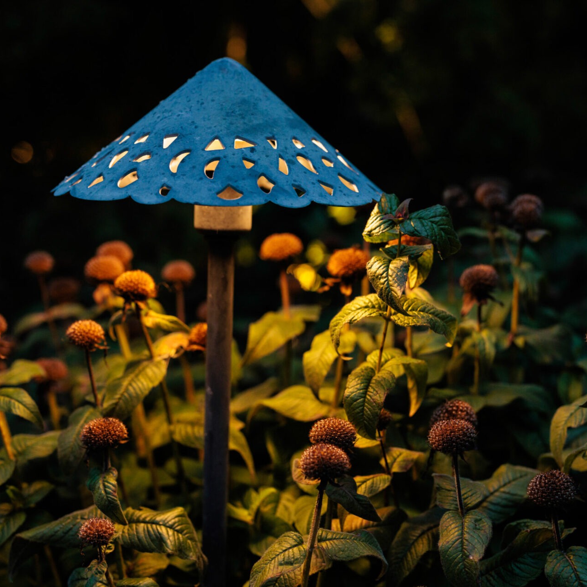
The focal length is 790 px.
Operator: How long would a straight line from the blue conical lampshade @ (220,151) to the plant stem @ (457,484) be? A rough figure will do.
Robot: 257 mm
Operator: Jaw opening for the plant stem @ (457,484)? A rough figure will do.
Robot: 3 mm
